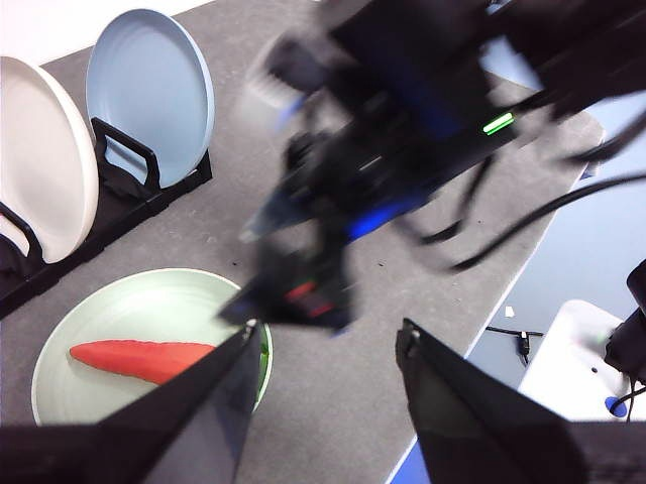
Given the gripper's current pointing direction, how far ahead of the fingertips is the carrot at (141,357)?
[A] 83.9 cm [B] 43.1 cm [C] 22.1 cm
C

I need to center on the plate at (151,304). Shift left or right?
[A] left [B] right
A

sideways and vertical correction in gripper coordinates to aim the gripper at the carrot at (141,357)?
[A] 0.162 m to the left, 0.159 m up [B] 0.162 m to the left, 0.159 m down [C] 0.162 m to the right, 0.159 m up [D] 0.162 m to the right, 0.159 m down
B

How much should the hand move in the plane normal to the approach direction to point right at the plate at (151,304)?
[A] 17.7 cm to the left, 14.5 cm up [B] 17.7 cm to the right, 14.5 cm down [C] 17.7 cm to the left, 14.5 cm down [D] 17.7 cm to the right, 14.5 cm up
C

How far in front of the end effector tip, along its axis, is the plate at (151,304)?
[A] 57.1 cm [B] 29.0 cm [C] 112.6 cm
B

